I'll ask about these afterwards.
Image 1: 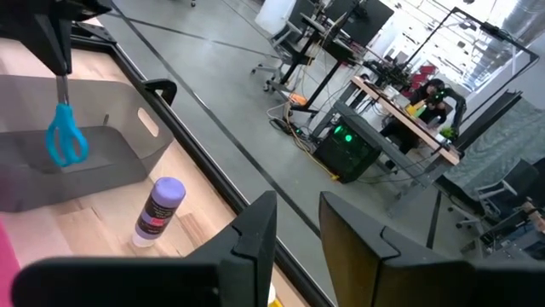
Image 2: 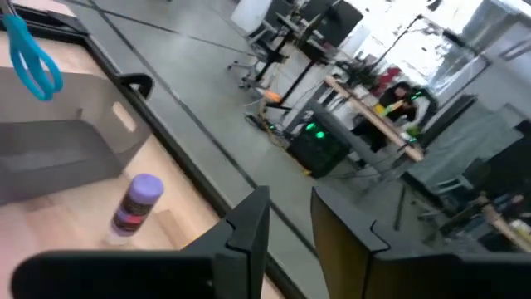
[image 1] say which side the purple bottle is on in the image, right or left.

left

